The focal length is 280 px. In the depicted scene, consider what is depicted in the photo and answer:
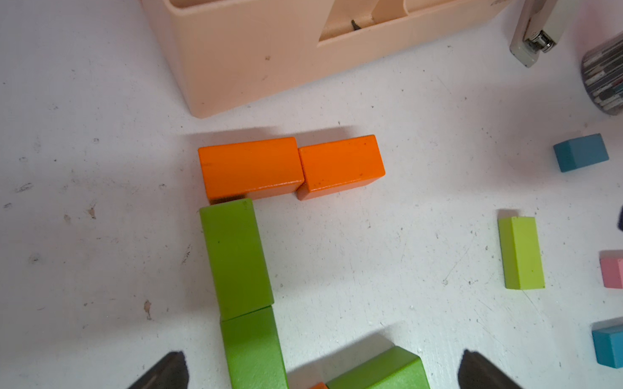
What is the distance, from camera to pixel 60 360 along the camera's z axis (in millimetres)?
149

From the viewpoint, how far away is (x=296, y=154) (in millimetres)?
179

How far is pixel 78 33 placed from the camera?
7.28 inches

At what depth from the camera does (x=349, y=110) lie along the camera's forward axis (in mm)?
230

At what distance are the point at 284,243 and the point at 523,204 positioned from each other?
0.234 m

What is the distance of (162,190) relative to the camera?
0.179 meters

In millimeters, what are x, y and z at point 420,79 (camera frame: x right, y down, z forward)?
(99, -97, 258)

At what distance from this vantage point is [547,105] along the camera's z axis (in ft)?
0.997

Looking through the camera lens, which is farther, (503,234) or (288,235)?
(503,234)

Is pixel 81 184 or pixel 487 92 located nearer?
pixel 81 184

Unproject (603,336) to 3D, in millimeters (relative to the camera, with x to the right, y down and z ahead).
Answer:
(275, 125, 252)

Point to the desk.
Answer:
[44, 179]

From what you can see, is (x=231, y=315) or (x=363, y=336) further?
(x=363, y=336)

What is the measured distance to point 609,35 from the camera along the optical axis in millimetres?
367

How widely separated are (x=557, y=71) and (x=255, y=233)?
15.04 inches

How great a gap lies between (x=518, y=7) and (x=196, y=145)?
1.233ft

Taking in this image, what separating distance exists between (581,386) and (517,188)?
178 millimetres

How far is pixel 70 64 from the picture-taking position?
7.08 inches
